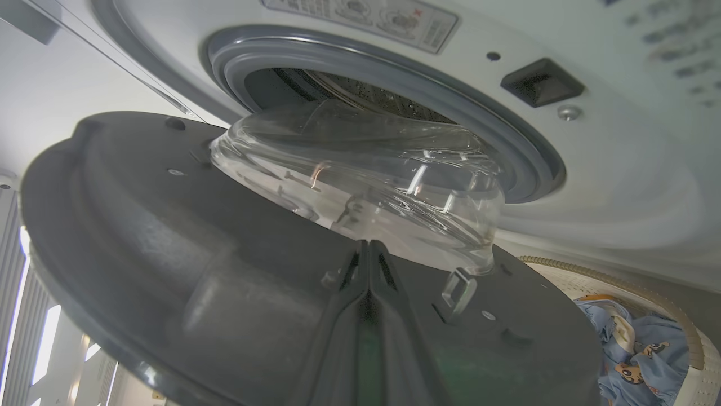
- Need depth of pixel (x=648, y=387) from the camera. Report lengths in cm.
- 30cm
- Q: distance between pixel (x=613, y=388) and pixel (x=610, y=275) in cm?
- 14cm
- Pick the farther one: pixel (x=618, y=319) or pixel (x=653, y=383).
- pixel (x=618, y=319)
